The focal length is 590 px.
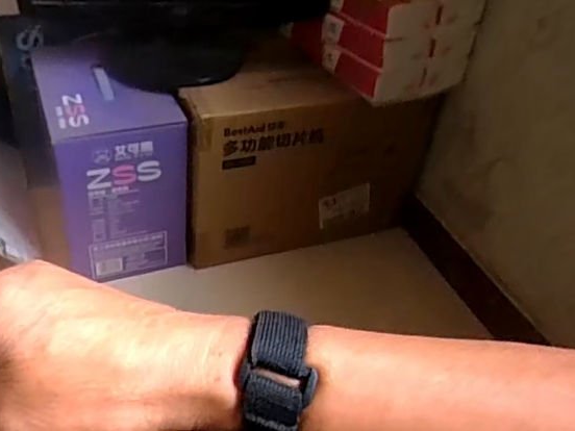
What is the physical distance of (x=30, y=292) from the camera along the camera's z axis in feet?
0.72

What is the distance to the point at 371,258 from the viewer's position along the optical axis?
42.72 inches

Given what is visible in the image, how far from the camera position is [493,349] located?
0.775 feet

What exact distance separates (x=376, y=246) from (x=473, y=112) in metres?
0.29

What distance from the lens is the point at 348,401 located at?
214 millimetres

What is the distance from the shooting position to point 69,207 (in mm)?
827

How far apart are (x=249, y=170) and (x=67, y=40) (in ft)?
1.21

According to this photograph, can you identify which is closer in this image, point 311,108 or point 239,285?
point 311,108

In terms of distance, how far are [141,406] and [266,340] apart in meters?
0.05

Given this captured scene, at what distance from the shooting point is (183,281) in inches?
44.32

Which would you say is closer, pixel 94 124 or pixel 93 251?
pixel 94 124

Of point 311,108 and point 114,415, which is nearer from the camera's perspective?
point 114,415

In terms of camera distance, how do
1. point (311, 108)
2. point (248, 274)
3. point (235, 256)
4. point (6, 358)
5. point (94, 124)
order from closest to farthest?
point (6, 358), point (94, 124), point (311, 108), point (235, 256), point (248, 274)

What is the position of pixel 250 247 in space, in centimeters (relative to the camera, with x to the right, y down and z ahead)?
(-6.3, 5.4, 100.1)

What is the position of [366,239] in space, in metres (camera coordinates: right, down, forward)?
(0.143, 0.045, 1.091)

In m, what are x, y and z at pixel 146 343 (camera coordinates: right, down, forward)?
(-0.052, 0.047, 0.217)

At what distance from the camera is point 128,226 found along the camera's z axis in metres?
0.88

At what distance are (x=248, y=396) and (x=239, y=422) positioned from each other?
0.01 m

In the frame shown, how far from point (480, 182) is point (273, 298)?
0.42 m

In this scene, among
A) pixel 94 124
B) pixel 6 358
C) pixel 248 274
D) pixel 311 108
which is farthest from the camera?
pixel 248 274

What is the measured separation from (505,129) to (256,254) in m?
0.44

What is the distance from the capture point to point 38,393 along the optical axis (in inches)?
7.95

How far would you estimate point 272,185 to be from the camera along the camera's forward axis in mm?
938
